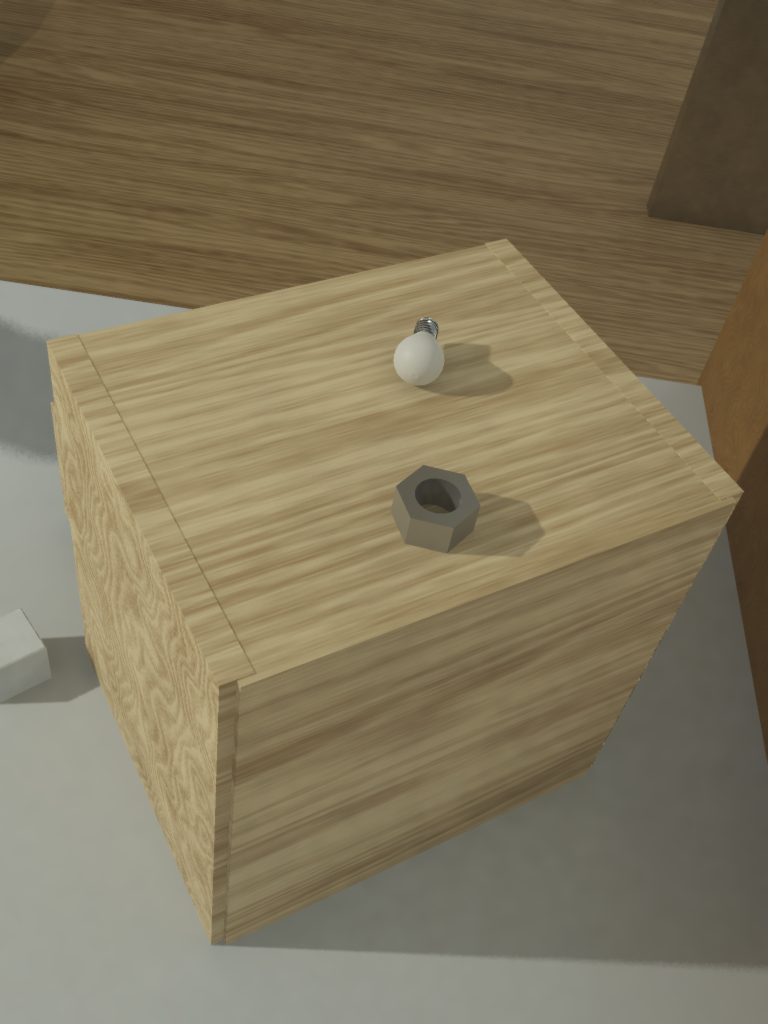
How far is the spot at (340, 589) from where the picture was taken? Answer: 45.0 cm
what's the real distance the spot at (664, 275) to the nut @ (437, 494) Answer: 211.0 cm
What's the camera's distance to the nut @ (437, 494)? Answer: 48.2 cm
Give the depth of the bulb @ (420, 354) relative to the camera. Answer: 52.0 cm
